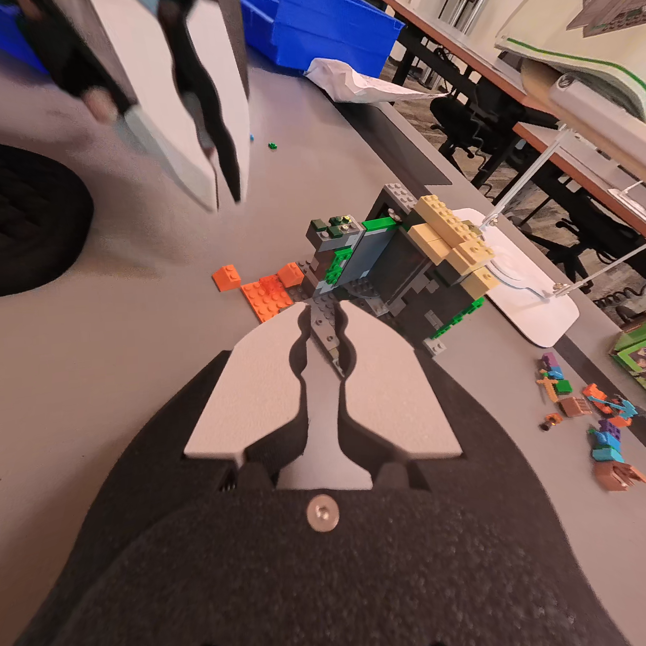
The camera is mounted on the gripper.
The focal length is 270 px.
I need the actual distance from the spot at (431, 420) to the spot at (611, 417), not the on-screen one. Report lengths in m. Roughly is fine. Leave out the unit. 0.36
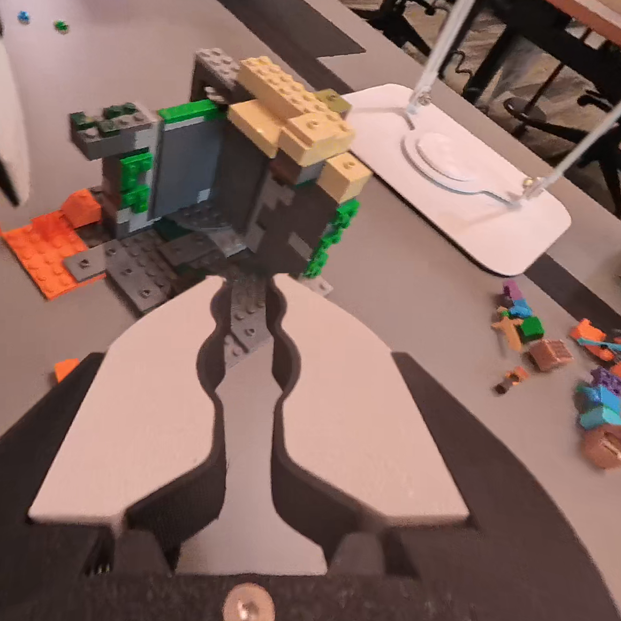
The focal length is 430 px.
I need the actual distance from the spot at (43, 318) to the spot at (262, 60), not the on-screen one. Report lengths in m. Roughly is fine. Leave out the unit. 0.16
